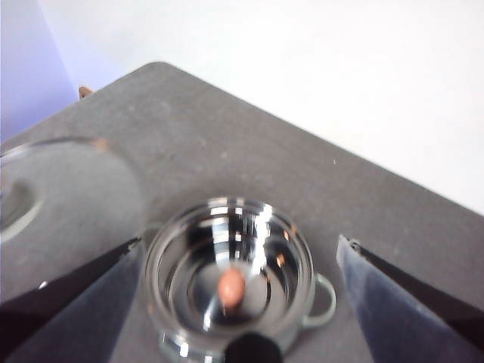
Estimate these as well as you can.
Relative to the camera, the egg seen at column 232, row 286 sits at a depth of 19.7in.
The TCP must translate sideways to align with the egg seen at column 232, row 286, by 0.9in left.
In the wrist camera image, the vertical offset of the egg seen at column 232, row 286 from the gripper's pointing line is 10.0in down.
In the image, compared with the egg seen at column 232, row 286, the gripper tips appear higher.
